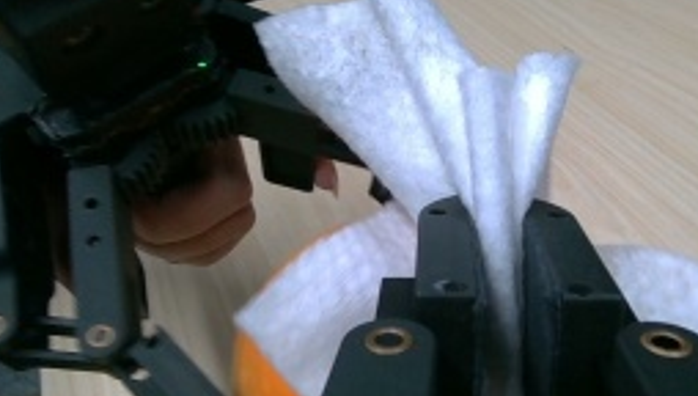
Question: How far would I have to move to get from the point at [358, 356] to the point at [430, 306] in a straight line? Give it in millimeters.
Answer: It comes to 12 mm.

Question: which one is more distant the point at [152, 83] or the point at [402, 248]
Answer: The point at [152, 83], I'd say.

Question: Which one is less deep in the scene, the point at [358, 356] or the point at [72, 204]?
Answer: the point at [358, 356]

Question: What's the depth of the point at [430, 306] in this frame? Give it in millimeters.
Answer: I'd estimate 72 mm.

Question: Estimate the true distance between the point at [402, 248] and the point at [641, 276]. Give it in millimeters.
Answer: Roughly 45 mm in a straight line.

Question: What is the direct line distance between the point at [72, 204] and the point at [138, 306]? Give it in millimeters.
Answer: Best guess: 30 mm.

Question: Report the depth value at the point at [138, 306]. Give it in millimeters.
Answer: Depth: 145 mm.

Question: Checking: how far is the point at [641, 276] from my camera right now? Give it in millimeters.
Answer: It's 95 mm away.

